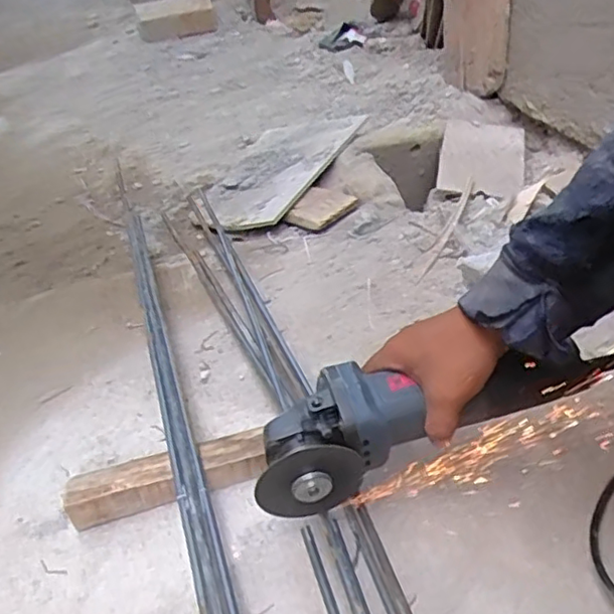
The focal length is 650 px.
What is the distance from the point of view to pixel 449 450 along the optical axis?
0.50 metres

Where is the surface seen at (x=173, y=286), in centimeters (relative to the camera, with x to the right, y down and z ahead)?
(-17.3, -2.7, 83.6)

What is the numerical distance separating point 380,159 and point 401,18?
0.98 meters

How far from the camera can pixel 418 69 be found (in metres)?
1.37

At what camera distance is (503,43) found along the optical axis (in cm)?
107.4

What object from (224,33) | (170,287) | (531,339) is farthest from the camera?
(224,33)

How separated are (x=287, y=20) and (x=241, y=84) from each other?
511 millimetres

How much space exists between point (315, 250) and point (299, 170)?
209 mm

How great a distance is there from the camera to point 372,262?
0.85m

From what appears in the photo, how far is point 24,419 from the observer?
2.124 ft

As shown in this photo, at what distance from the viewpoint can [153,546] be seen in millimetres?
522

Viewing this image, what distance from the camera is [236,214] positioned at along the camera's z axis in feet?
3.21

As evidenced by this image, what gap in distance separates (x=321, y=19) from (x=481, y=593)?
1949 millimetres

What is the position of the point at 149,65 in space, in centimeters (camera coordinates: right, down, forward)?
(-44.3, -67.9, 181.6)

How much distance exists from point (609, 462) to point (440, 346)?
20.6cm

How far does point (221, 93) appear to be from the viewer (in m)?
1.61

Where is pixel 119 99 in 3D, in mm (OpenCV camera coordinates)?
(-465, -515, 1599)

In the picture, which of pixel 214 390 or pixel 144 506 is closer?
pixel 144 506

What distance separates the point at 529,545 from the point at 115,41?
2.01 m

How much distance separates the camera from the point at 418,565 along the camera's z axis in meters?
0.49

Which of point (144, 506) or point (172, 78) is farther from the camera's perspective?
point (172, 78)

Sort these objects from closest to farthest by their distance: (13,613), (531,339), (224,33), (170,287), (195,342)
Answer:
1. (531,339)
2. (13,613)
3. (195,342)
4. (170,287)
5. (224,33)

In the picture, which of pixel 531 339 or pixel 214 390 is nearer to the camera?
pixel 531 339
